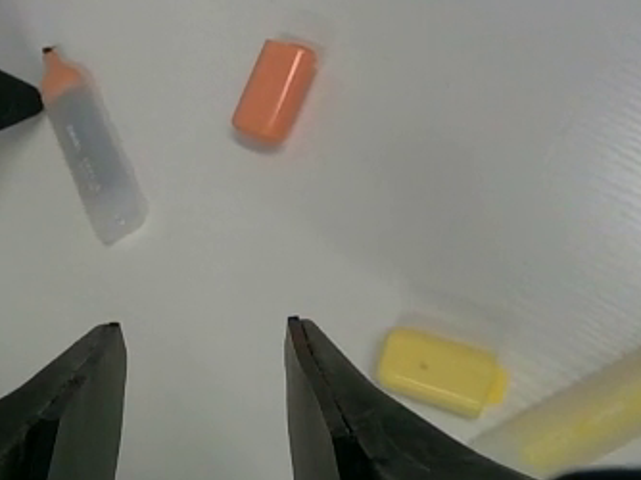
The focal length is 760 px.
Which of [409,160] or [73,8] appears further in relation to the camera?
[73,8]

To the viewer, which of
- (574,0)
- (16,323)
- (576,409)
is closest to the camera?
(576,409)

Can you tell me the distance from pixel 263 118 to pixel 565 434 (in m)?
0.161

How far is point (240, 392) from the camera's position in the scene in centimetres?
31.2

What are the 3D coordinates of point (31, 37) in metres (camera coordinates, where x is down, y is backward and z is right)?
(-0.101, -0.365, -0.144)

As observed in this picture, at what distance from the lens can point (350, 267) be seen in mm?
306

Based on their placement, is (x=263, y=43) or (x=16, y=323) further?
(x=16, y=323)

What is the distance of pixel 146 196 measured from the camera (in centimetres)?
33.6

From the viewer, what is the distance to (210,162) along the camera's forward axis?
1.079ft

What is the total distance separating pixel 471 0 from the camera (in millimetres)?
306

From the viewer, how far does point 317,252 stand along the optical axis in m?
0.311

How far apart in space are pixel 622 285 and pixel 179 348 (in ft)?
0.571

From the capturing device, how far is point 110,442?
0.411ft

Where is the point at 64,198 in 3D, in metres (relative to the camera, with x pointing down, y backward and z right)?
(-0.019, -0.348, -0.121)

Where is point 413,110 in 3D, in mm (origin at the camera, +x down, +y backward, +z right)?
(-51, -307, 36)

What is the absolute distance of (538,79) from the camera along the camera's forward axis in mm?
295

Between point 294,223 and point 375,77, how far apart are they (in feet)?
0.222

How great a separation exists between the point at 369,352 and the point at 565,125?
111 millimetres

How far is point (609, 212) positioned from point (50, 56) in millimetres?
258

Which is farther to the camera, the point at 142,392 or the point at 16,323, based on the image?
the point at 16,323

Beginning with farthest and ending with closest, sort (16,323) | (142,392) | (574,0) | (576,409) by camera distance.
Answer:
(16,323) > (142,392) > (574,0) > (576,409)

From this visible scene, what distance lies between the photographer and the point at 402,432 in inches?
3.56

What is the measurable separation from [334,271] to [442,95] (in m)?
0.081
